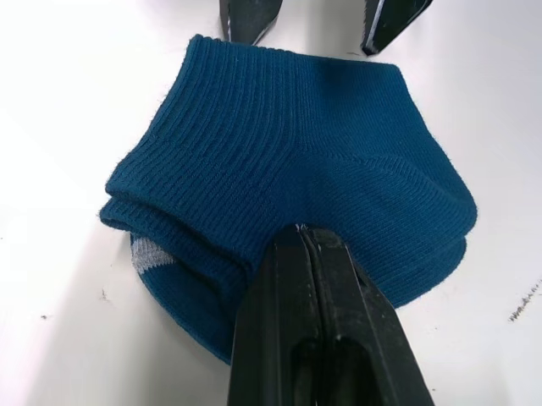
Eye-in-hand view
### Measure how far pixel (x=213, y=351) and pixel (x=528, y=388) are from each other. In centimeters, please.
Approx. 9.8 cm

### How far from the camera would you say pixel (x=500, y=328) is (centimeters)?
Approx. 10.9 cm

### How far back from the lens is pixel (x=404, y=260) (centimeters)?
Approx. 9.0 cm

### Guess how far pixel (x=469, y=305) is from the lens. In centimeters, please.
Approx. 11.1 cm

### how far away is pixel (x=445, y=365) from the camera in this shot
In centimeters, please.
Approx. 10.3 cm

